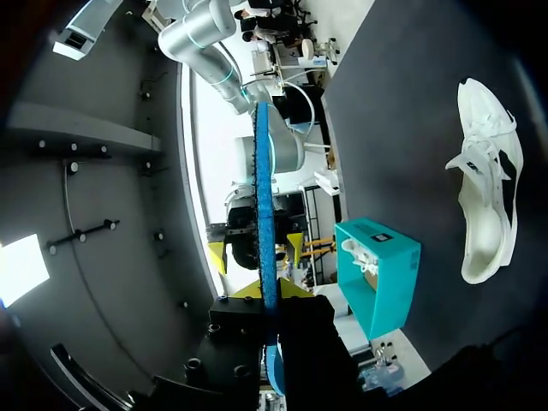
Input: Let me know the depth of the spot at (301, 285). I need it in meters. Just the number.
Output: 3.21
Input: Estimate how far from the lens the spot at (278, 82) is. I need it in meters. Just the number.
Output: 2.46
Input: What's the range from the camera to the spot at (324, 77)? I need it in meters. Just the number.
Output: 2.32
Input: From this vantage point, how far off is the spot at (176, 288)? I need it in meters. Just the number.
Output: 2.94
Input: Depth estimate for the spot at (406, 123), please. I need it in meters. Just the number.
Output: 0.32
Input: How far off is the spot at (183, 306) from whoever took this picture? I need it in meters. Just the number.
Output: 2.98
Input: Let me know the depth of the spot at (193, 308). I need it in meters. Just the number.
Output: 3.19
